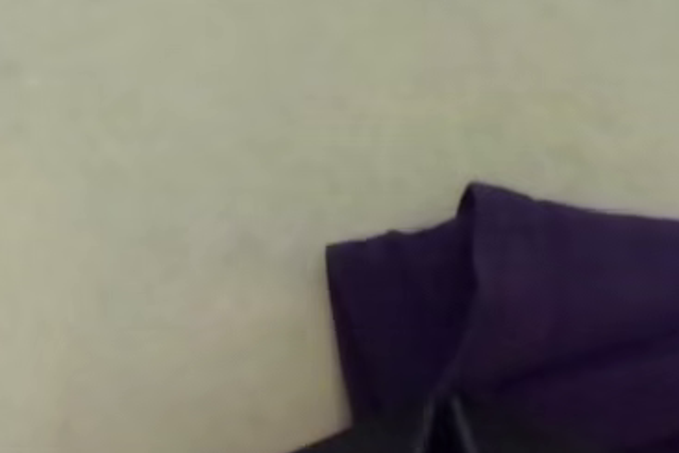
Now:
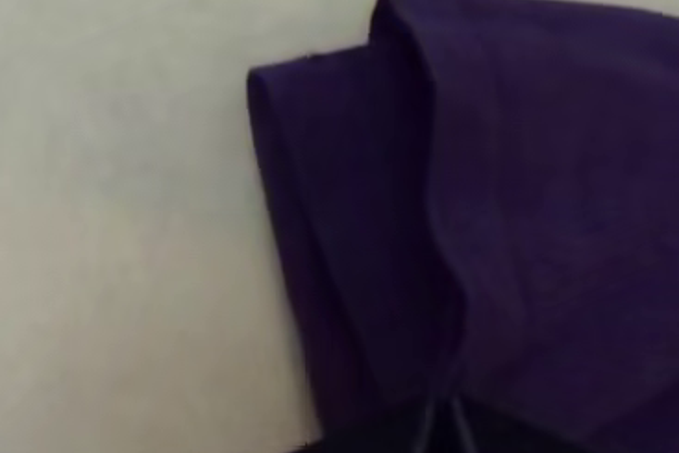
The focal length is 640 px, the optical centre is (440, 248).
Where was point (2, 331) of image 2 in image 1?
out of view
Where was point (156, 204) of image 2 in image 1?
out of view
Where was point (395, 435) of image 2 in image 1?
on the gripper
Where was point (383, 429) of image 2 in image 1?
on the gripper
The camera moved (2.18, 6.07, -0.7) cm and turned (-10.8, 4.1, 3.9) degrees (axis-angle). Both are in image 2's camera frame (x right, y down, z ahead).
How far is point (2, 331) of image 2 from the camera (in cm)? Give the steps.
Same point in image 1: out of view, so can't triangulate
Estimated depth ≈ 11.9 cm
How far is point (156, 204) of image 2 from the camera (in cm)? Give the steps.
Same point in image 1: out of view, so can't triangulate
Estimated depth ≈ 13.7 cm
